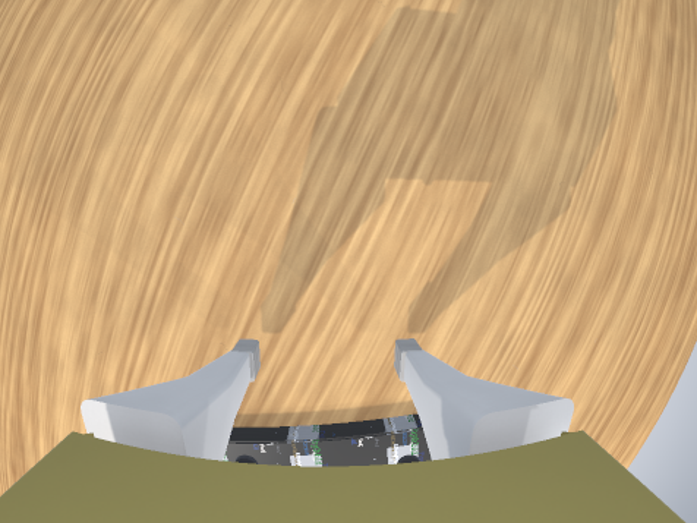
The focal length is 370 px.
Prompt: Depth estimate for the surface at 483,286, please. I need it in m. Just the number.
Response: 0.183

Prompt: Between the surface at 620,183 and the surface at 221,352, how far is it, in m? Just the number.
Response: 0.248

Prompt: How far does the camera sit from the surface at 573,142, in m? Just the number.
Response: 0.175

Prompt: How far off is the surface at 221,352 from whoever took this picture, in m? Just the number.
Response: 0.181

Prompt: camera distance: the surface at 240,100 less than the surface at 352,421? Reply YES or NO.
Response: YES

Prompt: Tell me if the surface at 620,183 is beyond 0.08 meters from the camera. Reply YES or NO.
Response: YES

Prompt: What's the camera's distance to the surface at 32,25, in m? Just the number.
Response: 0.146

